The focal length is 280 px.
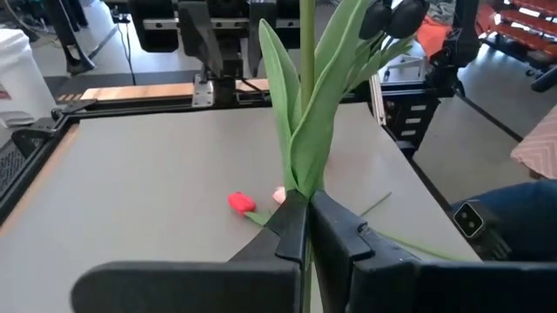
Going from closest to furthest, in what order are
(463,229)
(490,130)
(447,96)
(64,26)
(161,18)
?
1. (161,18)
2. (463,229)
3. (447,96)
4. (490,130)
5. (64,26)

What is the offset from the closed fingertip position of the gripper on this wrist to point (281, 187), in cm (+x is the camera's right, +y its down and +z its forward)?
(-0.9, 3.1, 39.2)

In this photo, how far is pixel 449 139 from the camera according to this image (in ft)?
6.669

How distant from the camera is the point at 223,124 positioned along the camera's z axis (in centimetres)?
64.5

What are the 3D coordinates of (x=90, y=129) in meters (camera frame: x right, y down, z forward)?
(-0.423, -0.065, 0.620)

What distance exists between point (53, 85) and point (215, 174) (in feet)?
9.215

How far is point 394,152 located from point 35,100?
2.426 meters

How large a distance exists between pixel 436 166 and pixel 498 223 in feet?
5.158

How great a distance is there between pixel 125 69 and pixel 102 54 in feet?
1.647

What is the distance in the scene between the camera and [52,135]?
0.577m

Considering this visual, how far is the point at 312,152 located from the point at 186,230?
1.228 feet

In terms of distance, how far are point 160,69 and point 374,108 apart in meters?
2.611

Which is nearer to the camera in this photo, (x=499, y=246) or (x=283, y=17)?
(x=283, y=17)

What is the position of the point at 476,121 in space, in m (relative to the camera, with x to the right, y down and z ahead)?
(1.552, -0.302, 2.216)

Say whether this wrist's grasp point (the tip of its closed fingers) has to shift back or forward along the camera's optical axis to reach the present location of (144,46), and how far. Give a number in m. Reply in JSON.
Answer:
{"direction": "forward", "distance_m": 0.188}

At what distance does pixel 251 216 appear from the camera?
1.448 feet

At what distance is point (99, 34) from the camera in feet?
10.841

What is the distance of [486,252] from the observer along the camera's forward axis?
41.1cm

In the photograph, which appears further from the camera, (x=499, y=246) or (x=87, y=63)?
(x=87, y=63)

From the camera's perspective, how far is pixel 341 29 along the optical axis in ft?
0.364

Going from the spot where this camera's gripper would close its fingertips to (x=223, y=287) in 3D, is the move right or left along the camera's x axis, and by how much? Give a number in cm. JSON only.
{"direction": "left", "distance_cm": 1.7}

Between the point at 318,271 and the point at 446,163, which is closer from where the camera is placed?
the point at 318,271

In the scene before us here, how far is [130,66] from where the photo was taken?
277.4 centimetres

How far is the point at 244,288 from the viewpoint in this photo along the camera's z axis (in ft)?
0.114

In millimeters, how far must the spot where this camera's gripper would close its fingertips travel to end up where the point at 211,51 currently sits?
208

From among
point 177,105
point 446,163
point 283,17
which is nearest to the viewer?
point 283,17

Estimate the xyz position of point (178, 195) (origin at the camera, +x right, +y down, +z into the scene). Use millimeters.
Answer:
(-175, 62, 485)
